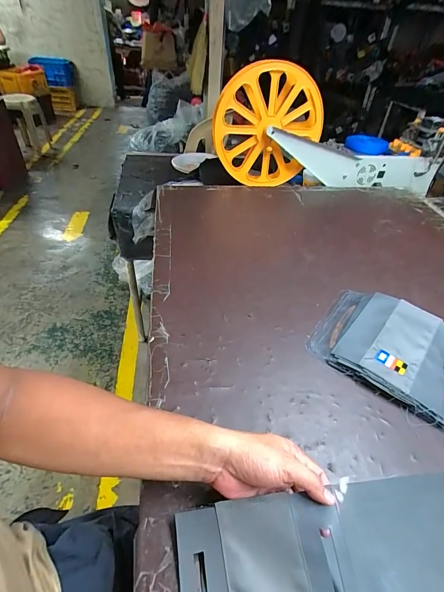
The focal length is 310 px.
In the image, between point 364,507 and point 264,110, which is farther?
point 264,110

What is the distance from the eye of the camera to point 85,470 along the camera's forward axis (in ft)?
1.095

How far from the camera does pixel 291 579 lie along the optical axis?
12.28 inches

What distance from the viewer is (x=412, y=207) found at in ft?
3.431

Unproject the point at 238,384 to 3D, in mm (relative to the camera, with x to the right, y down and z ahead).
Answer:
(26, 142, 497)

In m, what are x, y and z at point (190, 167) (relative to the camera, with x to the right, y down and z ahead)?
(-0.145, -0.585, 1.409)

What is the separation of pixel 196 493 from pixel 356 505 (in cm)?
19.4

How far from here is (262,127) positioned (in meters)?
1.025

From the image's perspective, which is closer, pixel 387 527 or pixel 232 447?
pixel 232 447

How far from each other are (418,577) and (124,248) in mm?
1103

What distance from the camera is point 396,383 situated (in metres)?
0.505

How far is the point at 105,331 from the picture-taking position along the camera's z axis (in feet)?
5.111

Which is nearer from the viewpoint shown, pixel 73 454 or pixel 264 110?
pixel 73 454

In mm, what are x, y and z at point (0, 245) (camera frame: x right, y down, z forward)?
(-1530, -349, 2137)

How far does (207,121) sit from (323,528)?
1.575 meters

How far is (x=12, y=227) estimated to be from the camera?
7.634 ft

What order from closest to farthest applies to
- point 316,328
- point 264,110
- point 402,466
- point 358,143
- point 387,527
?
point 387,527 → point 402,466 → point 316,328 → point 264,110 → point 358,143

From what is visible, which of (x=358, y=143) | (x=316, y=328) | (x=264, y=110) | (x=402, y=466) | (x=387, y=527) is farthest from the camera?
(x=358, y=143)

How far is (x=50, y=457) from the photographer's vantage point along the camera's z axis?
1.081 ft

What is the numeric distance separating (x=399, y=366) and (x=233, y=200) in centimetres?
69.1

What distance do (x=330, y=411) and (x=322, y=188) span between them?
0.876 m

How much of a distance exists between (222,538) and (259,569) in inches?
1.75

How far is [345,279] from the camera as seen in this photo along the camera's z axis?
0.725 m
